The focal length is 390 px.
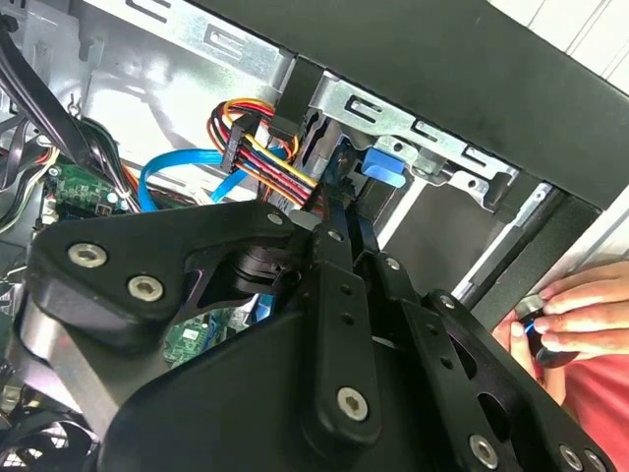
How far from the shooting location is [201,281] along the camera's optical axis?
0.312 feet

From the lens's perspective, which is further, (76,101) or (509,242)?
(76,101)

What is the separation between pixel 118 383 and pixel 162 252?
26mm

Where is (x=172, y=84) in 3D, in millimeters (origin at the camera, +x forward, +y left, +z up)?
(275, 99, 106)

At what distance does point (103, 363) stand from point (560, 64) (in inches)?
5.76

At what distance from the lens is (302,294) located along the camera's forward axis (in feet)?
0.31

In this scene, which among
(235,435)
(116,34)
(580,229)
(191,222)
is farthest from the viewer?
(116,34)

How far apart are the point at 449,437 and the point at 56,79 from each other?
0.25 meters

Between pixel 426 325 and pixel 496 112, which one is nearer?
pixel 426 325

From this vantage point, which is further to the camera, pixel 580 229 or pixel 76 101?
pixel 76 101

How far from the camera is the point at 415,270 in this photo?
24.0 centimetres

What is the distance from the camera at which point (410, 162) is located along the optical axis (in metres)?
0.15

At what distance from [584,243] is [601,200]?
0.29 meters

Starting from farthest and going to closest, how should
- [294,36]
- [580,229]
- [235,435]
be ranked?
[580,229]
[294,36]
[235,435]

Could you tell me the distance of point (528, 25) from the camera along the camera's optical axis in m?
0.28

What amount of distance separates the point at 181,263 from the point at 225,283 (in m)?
0.03

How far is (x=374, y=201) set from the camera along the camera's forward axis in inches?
6.44

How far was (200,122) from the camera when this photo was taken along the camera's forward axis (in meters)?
0.29

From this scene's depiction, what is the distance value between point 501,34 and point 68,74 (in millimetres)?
215

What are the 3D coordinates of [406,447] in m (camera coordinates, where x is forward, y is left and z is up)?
(0.067, -0.016, -0.037)

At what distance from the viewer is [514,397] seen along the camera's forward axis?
92 millimetres

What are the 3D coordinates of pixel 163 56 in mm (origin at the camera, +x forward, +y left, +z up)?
(265, 102, 122)

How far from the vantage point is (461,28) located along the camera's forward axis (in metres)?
0.11
